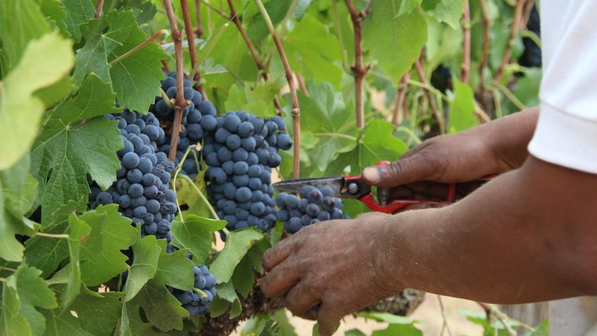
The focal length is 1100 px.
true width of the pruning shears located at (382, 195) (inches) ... 1.8
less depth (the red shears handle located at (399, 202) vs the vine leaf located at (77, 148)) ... vine leaf
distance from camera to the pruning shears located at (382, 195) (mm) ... 1081
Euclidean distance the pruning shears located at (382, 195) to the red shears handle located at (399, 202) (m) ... 0.021
